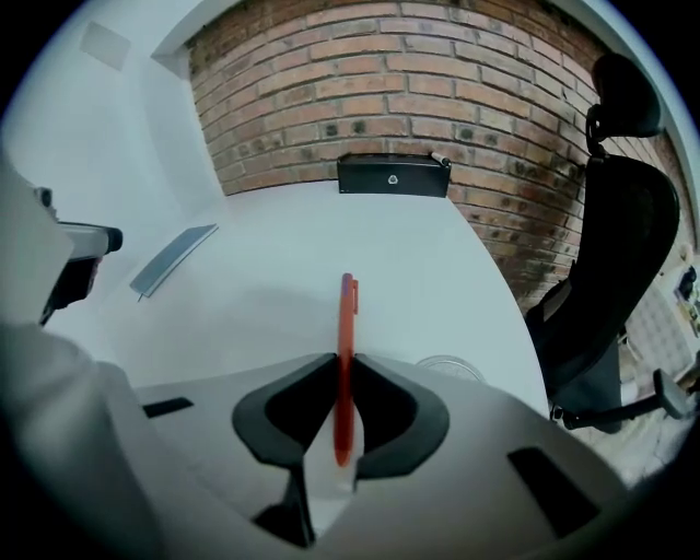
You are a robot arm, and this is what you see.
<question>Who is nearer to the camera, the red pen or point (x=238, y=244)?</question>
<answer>red pen</answer>
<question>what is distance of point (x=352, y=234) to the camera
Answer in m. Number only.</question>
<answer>0.231</answer>
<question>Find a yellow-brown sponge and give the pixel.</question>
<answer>No yellow-brown sponge in view.</answer>
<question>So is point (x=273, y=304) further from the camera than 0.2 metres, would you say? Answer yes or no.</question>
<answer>No.</answer>
